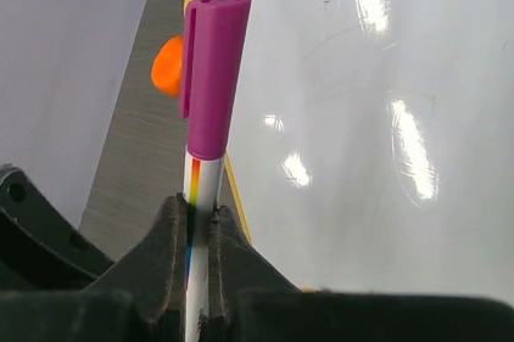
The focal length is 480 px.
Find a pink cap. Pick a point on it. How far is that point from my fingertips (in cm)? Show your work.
Where the fingertips would meet: at (199, 214), depth ≈ 14.9 cm
Pink cap: at (216, 17), depth ≈ 10.3 cm
Forward = object depth - fingertip depth = 10.3 - 14.9 = -4.6 cm
Right of the fingertips ≈ 0.4 cm
Down from the fingertips ≈ -4.8 cm
Straight-line distance = √(forward² + right² + down²) = √((-4.6)² + 0.4² + (-4.8)²) = 6.7 cm
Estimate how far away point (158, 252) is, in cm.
9.9
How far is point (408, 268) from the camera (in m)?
0.328
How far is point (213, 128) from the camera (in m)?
0.120
